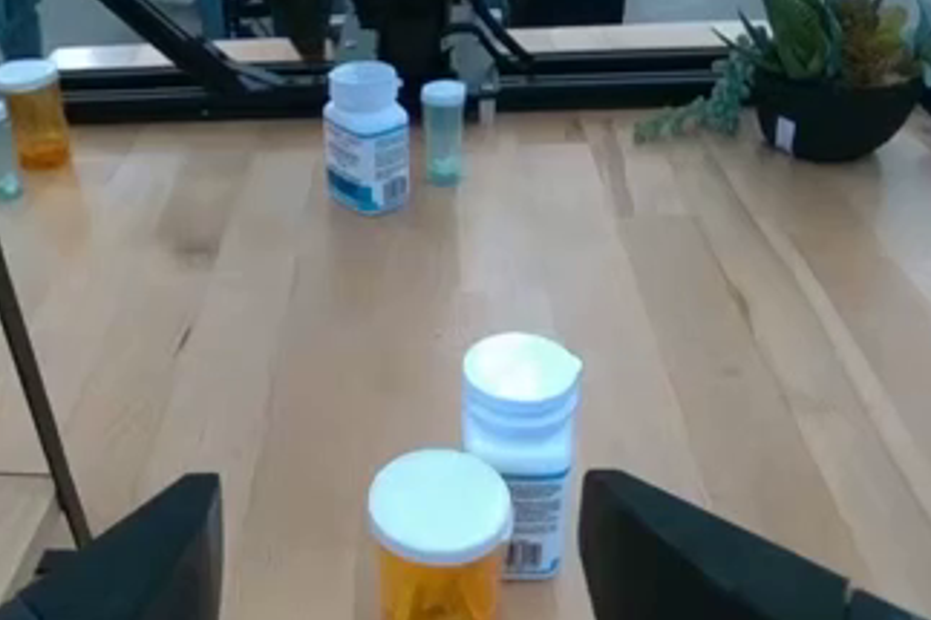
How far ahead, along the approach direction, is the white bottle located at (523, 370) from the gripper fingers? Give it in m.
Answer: 0.201
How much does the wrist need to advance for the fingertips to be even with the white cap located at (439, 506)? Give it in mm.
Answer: 162
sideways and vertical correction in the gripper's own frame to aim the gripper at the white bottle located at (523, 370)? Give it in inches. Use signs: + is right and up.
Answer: [2.1, -2.3]
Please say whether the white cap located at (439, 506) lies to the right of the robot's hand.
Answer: yep
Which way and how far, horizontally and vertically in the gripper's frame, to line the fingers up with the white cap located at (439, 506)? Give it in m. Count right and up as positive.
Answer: [0.022, -0.089]
